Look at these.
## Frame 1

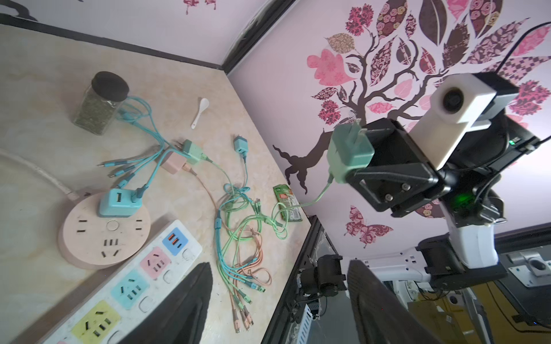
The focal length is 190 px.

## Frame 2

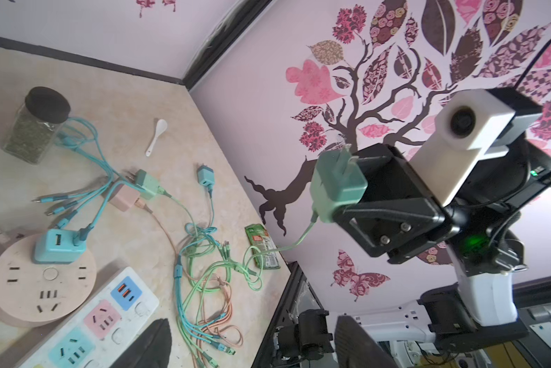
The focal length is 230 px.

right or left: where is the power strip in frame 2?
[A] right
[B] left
[B] left

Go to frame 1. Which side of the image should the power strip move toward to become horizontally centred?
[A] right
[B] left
[A] right

